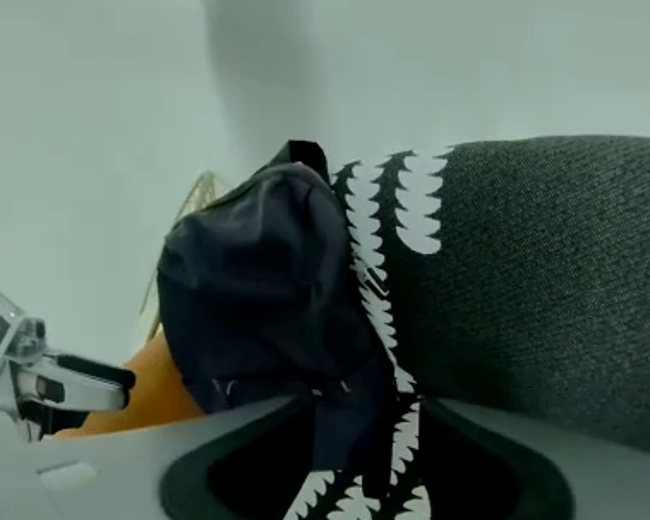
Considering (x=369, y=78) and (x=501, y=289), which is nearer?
(x=501, y=289)

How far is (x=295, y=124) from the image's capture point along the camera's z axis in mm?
380

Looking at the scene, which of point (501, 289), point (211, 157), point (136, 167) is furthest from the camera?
point (136, 167)

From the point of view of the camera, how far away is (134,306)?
96.3 cm

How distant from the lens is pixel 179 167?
681 millimetres

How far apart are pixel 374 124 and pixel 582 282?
292 mm

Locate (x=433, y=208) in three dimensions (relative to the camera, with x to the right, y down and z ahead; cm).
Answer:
(10.1, -5.0, 22.9)

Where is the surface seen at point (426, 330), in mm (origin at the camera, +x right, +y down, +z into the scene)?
(114, 80, 272)

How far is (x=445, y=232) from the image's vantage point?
0.739 feet

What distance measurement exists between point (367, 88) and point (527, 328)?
325mm

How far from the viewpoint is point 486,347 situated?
0.22 meters

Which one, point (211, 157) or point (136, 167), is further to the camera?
point (136, 167)

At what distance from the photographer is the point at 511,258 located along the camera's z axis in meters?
0.19

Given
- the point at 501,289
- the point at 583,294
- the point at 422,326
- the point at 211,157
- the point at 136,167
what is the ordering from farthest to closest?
the point at 136,167 → the point at 211,157 → the point at 422,326 → the point at 501,289 → the point at 583,294

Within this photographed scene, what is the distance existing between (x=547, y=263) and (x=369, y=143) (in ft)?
0.85

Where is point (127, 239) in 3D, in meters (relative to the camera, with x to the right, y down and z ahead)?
(-0.813, -0.092, 0.970)

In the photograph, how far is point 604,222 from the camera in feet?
0.42

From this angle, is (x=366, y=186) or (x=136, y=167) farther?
(x=136, y=167)

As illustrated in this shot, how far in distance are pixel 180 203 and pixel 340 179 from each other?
649 mm

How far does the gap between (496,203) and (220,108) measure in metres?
0.50

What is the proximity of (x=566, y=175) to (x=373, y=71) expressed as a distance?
245mm

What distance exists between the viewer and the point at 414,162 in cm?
24.5

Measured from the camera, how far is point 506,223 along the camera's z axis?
18.3cm
